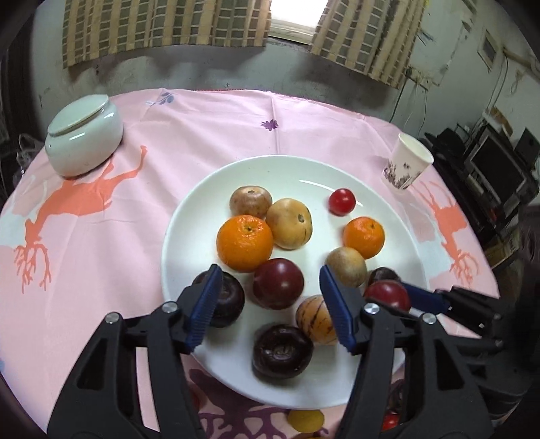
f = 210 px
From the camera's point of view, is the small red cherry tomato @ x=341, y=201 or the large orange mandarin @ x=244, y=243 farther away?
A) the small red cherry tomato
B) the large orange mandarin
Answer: A)
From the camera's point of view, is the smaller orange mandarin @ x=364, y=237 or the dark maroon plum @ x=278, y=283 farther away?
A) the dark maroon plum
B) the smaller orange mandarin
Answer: B)
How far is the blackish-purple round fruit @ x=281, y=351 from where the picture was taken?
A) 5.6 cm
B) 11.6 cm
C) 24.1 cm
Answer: B)
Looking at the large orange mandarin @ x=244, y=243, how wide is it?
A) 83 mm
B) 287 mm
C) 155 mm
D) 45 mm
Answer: D)
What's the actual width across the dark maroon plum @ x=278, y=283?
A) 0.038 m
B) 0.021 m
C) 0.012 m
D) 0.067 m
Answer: A)
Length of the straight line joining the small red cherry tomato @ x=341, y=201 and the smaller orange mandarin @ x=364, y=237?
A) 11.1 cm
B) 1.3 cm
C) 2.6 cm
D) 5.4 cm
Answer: D)
